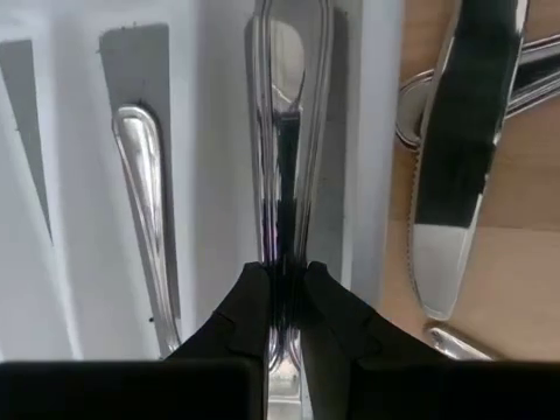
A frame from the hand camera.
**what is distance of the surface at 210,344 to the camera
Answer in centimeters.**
5.9 centimeters.

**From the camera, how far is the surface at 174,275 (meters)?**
0.164 meters.

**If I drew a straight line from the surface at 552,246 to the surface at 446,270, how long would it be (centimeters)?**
2.9 centimeters.

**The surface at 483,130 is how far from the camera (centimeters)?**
10.4 centimeters.

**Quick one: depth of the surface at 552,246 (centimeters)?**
11.1 centimeters.

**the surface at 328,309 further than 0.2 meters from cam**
No.

